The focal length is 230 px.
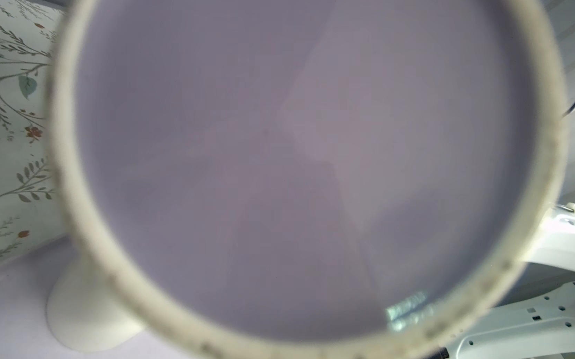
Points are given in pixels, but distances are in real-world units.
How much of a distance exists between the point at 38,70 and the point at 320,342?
16.09 inches

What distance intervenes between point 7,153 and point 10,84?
8.5cm

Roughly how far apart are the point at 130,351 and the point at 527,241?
0.28 m

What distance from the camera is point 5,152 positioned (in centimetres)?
21.3

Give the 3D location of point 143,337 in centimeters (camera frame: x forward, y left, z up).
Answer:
(21.5, 13.7, -14.0)

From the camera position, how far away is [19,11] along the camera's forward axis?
0.30 meters

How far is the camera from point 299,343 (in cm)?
7.3

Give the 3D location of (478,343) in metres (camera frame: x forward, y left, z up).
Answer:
(0.343, -0.280, -0.226)

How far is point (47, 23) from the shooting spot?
0.32 meters

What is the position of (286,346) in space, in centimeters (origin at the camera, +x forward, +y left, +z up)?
(6.7, 0.0, -4.5)

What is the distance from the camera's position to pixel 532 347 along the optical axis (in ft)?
1.05

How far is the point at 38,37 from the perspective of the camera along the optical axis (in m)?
0.30

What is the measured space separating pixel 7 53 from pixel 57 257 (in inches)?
9.24

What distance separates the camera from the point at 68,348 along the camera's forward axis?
0.18 m

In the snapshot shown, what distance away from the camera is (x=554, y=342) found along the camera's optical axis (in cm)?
31.0

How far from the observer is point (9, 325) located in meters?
0.16

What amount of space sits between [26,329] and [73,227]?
0.22 metres

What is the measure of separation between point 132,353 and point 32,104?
26.9cm
